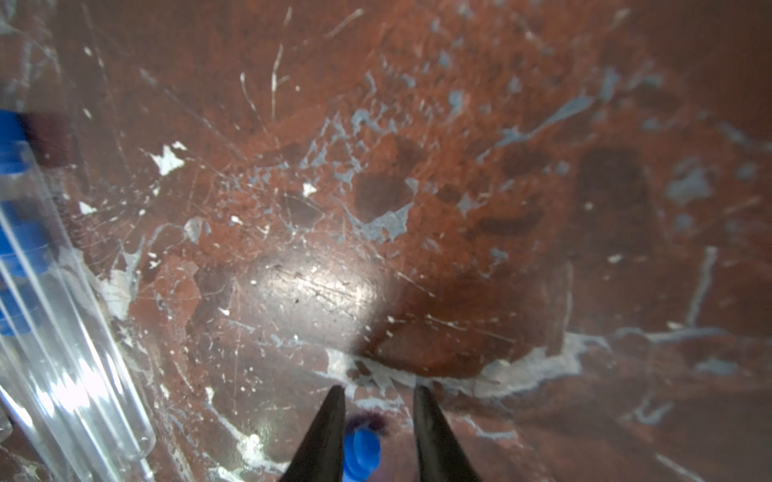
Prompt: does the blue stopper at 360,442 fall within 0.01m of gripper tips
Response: Nope.

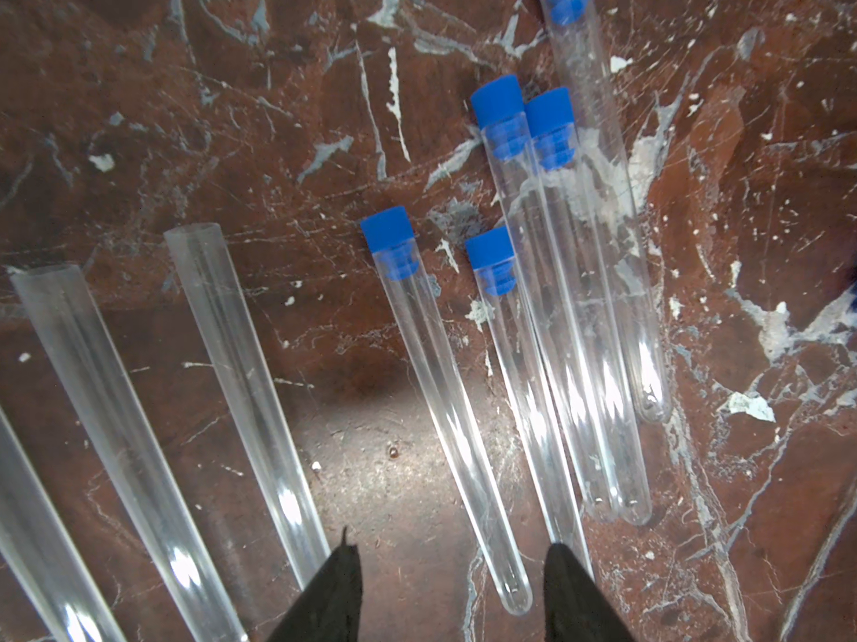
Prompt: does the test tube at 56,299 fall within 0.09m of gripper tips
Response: Nope.

